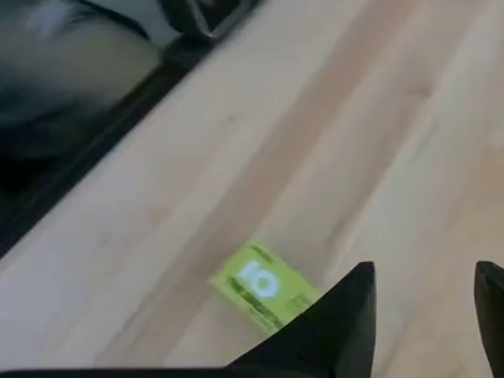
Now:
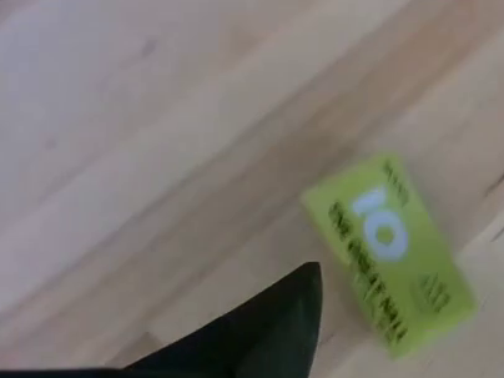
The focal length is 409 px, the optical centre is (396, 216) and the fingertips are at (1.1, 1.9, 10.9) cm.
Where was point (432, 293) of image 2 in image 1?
[302, 305]
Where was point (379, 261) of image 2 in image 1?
[263, 299]
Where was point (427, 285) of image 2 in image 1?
[296, 302]
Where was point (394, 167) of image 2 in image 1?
[258, 246]
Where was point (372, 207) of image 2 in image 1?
[251, 271]
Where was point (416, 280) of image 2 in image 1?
[288, 301]
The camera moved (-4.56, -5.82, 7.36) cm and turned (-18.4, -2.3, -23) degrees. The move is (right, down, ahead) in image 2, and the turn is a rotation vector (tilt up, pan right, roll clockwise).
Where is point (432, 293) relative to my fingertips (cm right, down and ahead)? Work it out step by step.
Match in image 1: (302, 305)
Lens distortion: small
Without the rotation = (302, 305) rotated by (18.4, 2.3, 23) degrees = (318, 135)
Parallax in y = 135 - 293 = -158 px
Pixels from centre = 135 - 216 = -81 px
Depth = (focal length * move down - pixels from centre * move ahead) / parallax = (409 * (-5.82) - (-81) * 7.36) / (-158) = (-2380.38 - (-596.16)) / (-158) = -1784.22 / (-158) = 11.3 cm
Right of the camera = (x - centre x) * depth / focal length = (432 - 396) * 11.3 / 409 = 1.0 cm
Down from the camera = (y - centre y) * depth / focal length = (293 - 216) * 11.3 / 409 = 2.1 cm
From the fingertips = (right, down, depth) - fingertips = (1.0, 2.1, 11.3) - (1.1, 1.9, 10.9) = (-0.1, 0.2, 0.4) cm
Between the fingers? yes
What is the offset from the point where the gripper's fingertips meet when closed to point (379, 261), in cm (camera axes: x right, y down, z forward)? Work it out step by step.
Match in image 1: (263, 299)
Lens distortion: small
Without the rotation = (263, 299) rotated by (18.4, 2.3, 23) degrees = (284, 114)
Parallax in y = 114 - 261 = -147 px
Pixels from centre = 114 - 216 = -102 px
Depth = (focal length * move down - pixels from centre * move ahead) / parallax = (409 * (-5.82) - (-102) * 7.36) / (-147) = (-2380.38 - (-750.72)) / (-147) = -1629.66 / (-147) = 11.1 cm
Right of the camera = (x - centre x) * depth / focal length = (379 - 396) * 11.1 / 409 = -0.5 cm
Down from the camera = (y - centre y) * depth / focal length = (261 - 216) * 11.1 / 409 = 1.2 cm
From the fingertips = (right, down, depth) - fingertips = (-0.5, 1.2, 11.1) - (1.1, 1.9, 10.9) = (-1.6, -0.7, 0.2) cm
Between the fingers? yes
